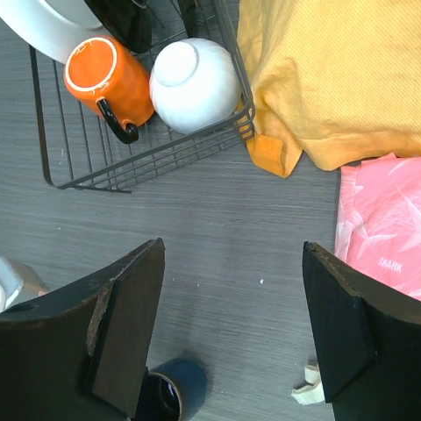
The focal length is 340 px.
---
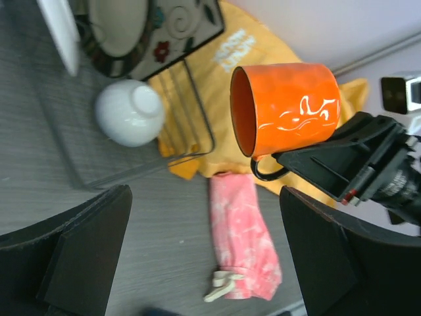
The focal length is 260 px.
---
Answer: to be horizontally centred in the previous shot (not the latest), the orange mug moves right.
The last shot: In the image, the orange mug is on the right.
